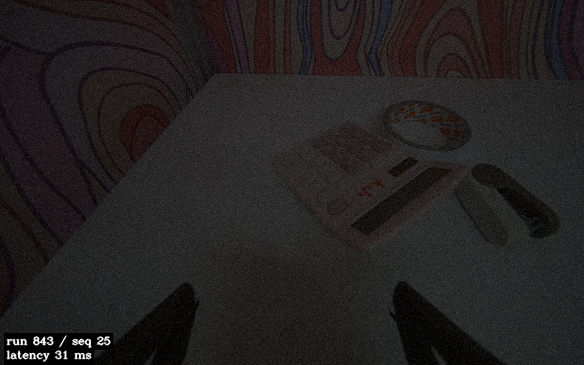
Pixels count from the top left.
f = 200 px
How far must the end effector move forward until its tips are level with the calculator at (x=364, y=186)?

10cm.

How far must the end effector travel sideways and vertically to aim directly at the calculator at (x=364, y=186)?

6cm to the right, then 0cm up.

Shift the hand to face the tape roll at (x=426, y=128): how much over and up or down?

17cm to the right, then 3cm up.

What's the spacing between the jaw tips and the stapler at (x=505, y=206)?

19cm.

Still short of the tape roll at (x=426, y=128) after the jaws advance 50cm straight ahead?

No.

